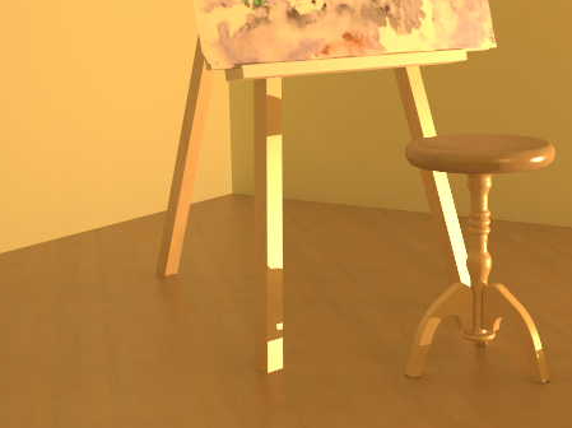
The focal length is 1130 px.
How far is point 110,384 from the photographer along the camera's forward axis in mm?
2701

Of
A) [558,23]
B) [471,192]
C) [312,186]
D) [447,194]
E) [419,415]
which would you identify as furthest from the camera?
[312,186]

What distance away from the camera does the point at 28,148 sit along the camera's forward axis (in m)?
4.17

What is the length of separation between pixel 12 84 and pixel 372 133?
151cm

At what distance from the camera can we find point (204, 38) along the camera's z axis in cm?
261

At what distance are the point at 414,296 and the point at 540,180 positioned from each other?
46.7 inches

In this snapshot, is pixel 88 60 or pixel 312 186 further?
pixel 312 186

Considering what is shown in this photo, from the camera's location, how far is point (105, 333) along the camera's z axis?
10.2 feet

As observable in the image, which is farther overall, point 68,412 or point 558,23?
point 558,23

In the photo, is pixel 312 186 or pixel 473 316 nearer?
pixel 473 316

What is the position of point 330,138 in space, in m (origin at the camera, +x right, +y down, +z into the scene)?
(0.19, -0.33, 4.86)

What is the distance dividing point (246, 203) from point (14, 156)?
1.18 m

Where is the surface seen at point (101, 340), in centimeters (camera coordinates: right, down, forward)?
(-49, 34, 304)

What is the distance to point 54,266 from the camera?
12.7 feet

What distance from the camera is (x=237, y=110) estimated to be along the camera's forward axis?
5.12m

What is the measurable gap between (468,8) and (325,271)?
1.01 meters

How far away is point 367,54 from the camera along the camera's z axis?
2.92 metres

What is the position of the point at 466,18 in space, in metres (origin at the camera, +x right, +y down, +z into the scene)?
(0.52, -0.56, 3.20)

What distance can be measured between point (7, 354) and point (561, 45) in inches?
93.7

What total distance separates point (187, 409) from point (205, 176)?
260cm

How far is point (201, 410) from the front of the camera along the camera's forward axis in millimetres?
2513

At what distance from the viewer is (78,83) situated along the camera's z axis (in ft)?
14.3

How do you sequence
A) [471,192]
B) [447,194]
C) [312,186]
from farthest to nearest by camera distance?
1. [312,186]
2. [447,194]
3. [471,192]
